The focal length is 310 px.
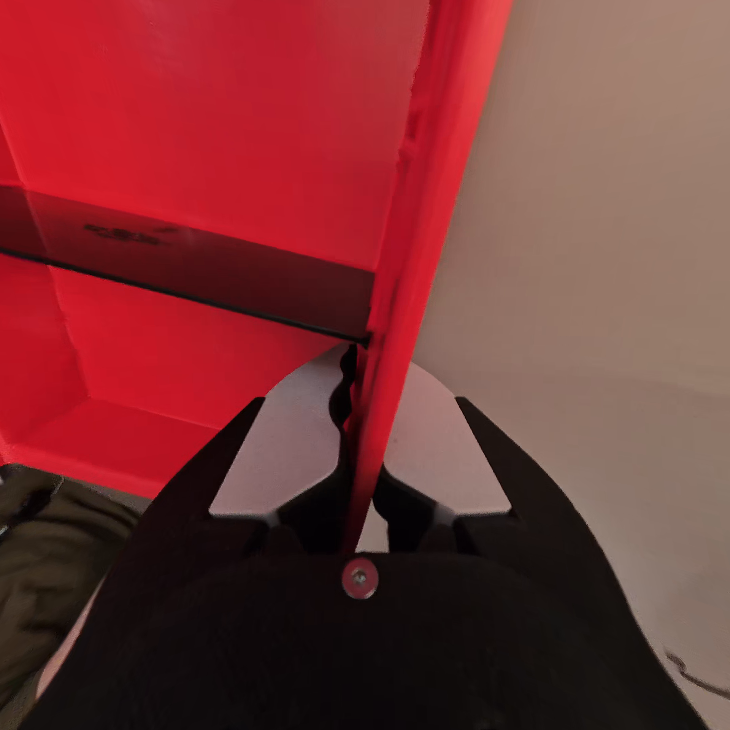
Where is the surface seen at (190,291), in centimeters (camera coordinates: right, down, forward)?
(-5.4, -2.3, 9.4)

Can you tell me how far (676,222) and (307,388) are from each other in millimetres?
142

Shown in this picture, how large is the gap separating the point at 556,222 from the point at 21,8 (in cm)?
21.4

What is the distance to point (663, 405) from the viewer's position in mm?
135

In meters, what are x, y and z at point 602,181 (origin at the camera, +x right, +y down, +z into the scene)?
(0.086, -0.066, 0.110)

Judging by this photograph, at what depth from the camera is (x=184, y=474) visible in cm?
7.2

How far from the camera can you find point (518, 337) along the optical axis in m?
0.143

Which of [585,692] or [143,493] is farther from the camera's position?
[143,493]

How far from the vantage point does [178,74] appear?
0.116 metres

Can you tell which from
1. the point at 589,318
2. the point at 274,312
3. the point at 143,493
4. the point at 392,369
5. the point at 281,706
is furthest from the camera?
the point at 143,493

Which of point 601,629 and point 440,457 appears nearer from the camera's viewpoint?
point 601,629

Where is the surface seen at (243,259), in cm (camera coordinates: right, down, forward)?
(-4.9, -4.3, 12.3)

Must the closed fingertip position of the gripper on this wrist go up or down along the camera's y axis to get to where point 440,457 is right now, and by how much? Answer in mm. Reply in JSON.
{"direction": "down", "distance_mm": 30}

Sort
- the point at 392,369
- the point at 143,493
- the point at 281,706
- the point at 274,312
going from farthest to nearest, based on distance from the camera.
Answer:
the point at 143,493 → the point at 274,312 → the point at 392,369 → the point at 281,706

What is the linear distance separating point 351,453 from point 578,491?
5.73 inches

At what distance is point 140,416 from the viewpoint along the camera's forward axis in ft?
0.661

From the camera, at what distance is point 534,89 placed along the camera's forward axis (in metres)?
0.106

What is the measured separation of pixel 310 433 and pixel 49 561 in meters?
0.533

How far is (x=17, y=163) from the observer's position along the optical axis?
5.51 inches

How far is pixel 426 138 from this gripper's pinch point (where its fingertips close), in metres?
0.097

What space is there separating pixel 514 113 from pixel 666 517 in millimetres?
202

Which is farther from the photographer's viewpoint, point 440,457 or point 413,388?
point 413,388

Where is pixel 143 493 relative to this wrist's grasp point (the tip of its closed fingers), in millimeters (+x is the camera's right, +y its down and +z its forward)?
(-126, 80, 31)

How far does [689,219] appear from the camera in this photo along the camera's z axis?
108 millimetres

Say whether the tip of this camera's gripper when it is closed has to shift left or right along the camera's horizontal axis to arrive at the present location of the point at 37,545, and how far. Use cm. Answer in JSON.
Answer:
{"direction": "left", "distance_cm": 42.2}

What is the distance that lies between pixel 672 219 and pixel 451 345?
0.090m

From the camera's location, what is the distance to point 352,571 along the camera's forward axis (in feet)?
0.171
